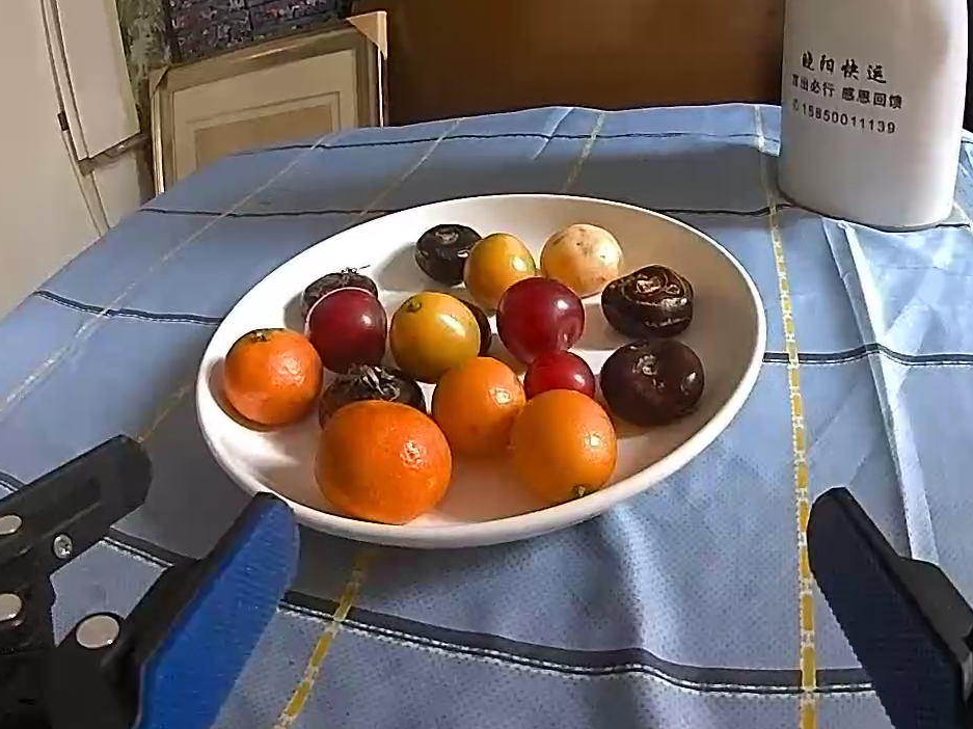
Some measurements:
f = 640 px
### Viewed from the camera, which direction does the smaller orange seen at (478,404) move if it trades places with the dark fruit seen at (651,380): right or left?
Right

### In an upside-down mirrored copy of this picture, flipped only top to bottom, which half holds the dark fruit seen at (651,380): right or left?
Right

